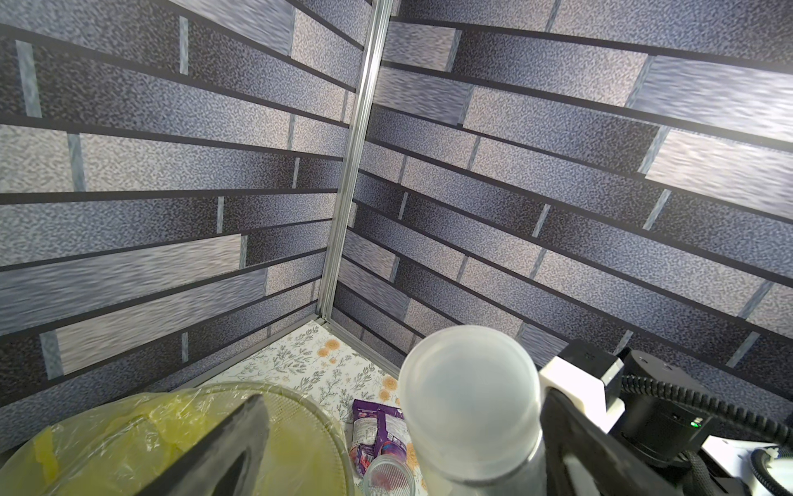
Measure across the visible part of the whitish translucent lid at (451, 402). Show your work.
True span ≈ 4.8 cm
Opposite edges: (400, 402), (540, 402)
Span in the image = 540 - 400 = 140 px
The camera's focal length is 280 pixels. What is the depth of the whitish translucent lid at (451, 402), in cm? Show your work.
Depth = focal length * true span / span in the image = 280 * 4.8 / 140 = 9.6 cm
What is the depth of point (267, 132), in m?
0.568
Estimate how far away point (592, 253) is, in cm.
55.9
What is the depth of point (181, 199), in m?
0.478
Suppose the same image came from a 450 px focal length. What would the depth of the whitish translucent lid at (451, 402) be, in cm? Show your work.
Depth = focal length * true span / span in the image = 450 * 4.8 / 140 = 15.4 cm
